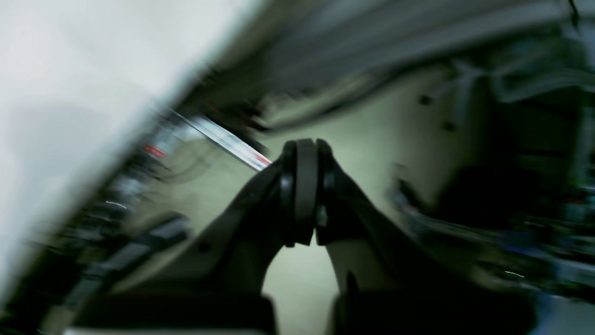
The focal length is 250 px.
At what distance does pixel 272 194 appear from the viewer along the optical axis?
0.293 feet

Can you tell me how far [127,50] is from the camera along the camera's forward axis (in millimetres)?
166

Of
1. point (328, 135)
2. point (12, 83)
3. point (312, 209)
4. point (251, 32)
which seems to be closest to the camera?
point (312, 209)

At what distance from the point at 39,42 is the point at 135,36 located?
5.0 centimetres

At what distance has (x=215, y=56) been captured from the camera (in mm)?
197

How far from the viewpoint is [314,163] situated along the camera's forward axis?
3.83 inches

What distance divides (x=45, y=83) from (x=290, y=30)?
179 mm

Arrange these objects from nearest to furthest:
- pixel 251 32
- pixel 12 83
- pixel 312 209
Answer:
pixel 312 209 < pixel 12 83 < pixel 251 32

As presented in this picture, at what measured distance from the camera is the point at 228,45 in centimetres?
20.1

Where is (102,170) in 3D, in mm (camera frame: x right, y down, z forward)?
(-132, 1, 166)

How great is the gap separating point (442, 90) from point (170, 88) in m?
1.762

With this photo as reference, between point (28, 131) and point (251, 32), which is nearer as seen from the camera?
point (28, 131)

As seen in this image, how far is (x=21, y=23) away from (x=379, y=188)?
4.708 feet

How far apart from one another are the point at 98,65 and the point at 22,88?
0.041m

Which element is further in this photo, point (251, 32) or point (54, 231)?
point (251, 32)

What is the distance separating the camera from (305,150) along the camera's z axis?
100 mm

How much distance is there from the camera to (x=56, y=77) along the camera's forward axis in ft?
0.487

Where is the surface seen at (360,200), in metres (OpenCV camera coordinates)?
(0.018, 0.010, 0.081)

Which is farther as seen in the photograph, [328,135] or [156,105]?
[328,135]

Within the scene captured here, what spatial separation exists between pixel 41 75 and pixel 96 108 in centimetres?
3.0

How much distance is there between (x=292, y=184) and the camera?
0.317ft

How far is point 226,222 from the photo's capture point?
71 mm

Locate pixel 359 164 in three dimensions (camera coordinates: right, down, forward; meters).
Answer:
(0.296, -0.028, 1.325)
